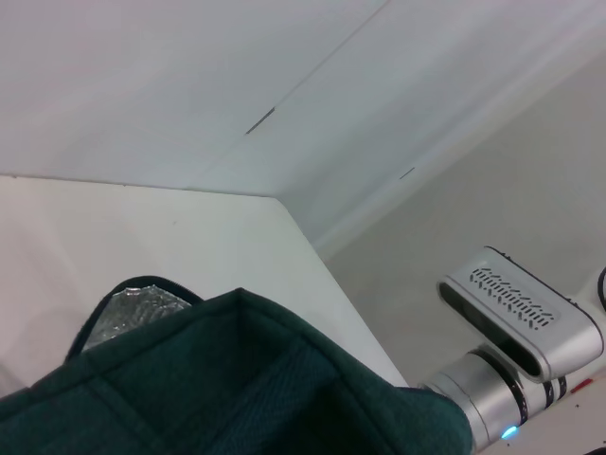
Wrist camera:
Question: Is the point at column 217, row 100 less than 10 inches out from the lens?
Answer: No

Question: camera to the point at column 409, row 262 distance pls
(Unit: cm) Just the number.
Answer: 148.8

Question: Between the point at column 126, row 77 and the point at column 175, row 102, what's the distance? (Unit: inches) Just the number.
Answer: 2.8

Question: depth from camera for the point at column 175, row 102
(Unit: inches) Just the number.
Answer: 19.6

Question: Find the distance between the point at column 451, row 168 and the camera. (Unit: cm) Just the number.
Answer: 143.2

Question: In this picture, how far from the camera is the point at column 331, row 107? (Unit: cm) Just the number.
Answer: 70.7

